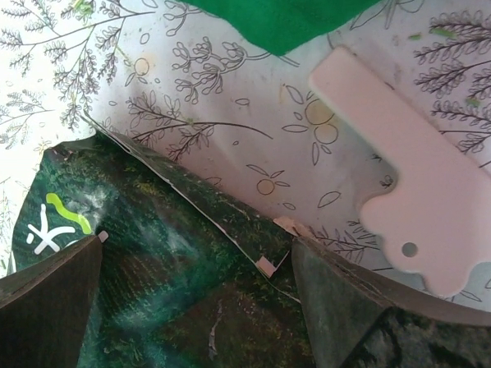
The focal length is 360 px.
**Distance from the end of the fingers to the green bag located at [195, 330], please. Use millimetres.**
35

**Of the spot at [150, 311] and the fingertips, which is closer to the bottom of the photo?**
the spot at [150, 311]

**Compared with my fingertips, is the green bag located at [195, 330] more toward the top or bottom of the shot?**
bottom

